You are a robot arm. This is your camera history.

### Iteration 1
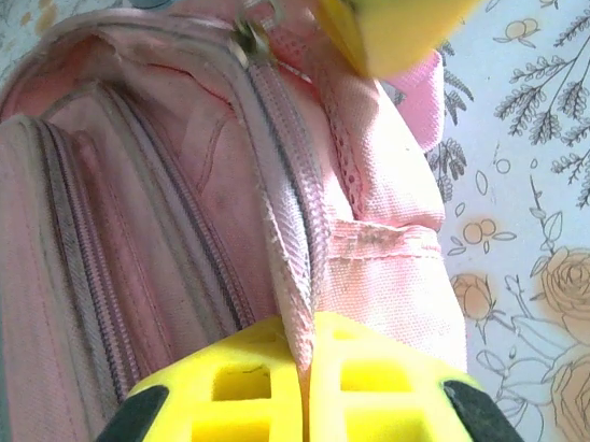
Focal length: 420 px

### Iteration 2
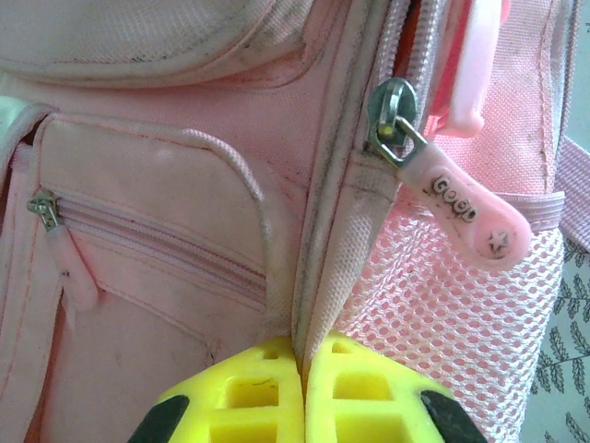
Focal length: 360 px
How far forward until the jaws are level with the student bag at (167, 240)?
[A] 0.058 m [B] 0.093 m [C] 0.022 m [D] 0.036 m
C
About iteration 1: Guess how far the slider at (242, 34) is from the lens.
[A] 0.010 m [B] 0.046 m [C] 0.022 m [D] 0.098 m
D
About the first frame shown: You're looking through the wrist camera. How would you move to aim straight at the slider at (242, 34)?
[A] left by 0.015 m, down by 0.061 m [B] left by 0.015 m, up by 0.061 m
B
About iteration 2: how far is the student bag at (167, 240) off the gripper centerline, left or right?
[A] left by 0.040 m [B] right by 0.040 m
A
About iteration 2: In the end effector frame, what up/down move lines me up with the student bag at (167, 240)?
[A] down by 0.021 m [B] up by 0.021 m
B
